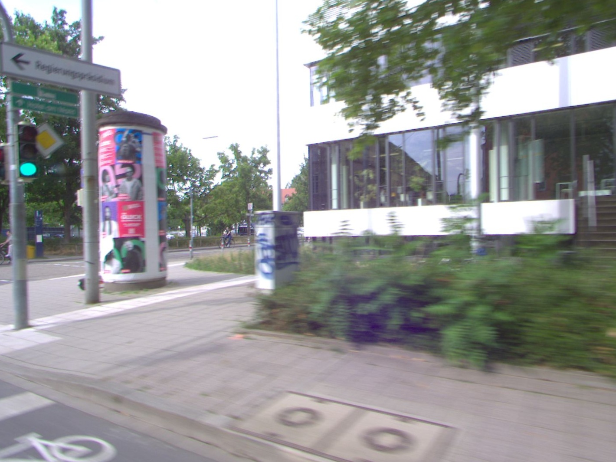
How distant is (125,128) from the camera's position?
1022cm

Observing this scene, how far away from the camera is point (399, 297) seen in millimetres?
4486

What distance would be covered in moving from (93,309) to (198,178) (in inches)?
1334

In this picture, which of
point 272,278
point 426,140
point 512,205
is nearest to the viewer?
point 272,278

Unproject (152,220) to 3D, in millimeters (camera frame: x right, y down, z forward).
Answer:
(-3745, -239, 10447)

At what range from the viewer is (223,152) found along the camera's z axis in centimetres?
4766

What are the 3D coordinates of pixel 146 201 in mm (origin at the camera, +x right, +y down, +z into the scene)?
(-3866, -677, 10363)

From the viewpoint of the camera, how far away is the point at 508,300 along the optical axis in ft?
14.8

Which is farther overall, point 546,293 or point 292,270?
point 292,270

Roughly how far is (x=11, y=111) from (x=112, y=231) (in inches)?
145

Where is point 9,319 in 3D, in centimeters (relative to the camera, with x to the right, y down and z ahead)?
(-518, 148, 759)

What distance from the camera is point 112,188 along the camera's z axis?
10181 mm

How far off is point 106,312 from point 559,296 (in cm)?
724

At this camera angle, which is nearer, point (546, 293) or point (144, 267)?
point (546, 293)

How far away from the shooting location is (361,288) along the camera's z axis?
4648mm

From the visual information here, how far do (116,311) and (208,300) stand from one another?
1.65 m

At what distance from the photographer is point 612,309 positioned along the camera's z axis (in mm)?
3869

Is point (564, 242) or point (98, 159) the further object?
point (98, 159)

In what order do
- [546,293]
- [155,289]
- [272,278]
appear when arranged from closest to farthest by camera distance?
[546,293] → [272,278] → [155,289]

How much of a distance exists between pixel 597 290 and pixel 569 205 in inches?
484

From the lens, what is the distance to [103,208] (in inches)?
410

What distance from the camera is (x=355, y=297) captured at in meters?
4.89

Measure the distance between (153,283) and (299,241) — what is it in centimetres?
505
